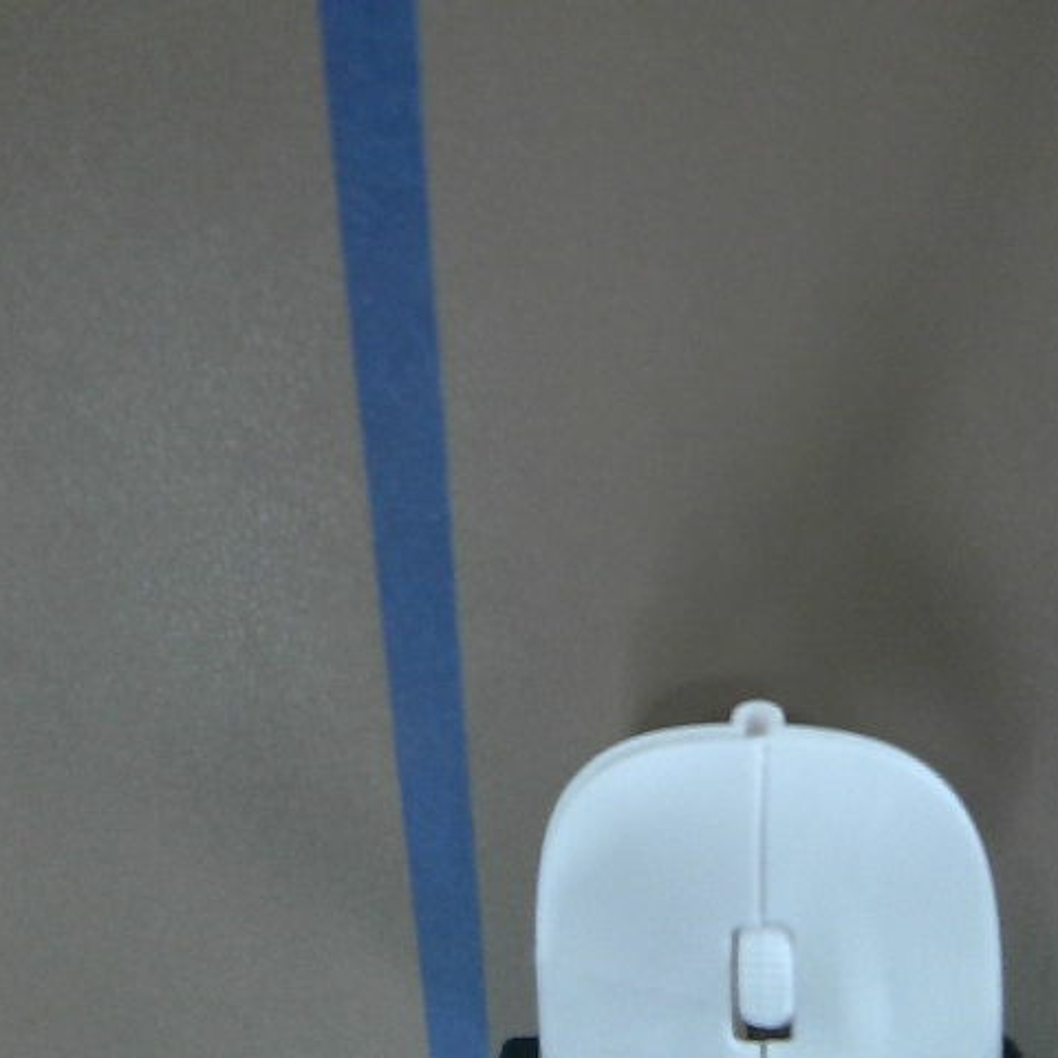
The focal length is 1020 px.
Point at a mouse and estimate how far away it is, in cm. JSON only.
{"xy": [763, 887], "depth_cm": 12.5}
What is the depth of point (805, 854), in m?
0.124
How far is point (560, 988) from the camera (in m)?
0.130
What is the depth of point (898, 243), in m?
0.108
